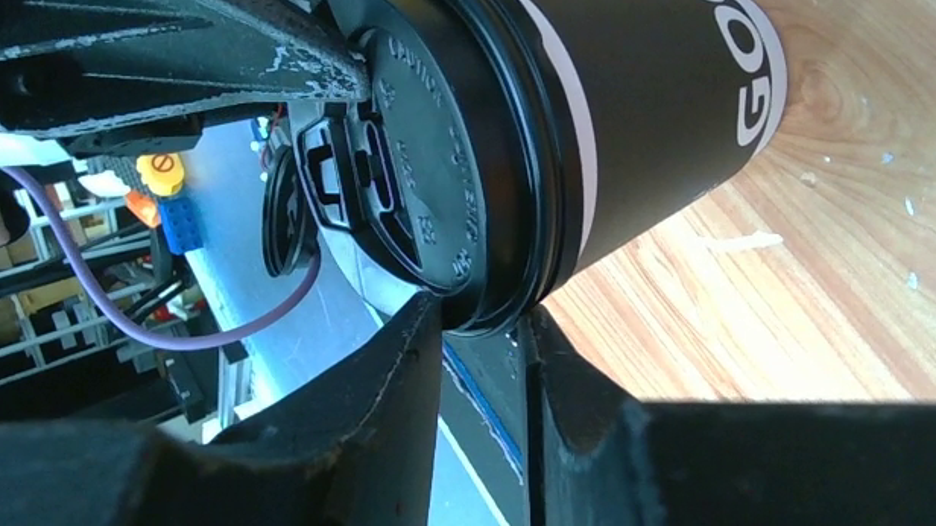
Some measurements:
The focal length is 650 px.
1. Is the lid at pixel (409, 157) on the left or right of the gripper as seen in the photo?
Left.
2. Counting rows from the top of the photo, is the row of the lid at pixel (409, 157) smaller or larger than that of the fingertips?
Smaller.
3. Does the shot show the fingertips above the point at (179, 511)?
Yes.
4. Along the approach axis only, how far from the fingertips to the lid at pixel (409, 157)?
0.7 inches.
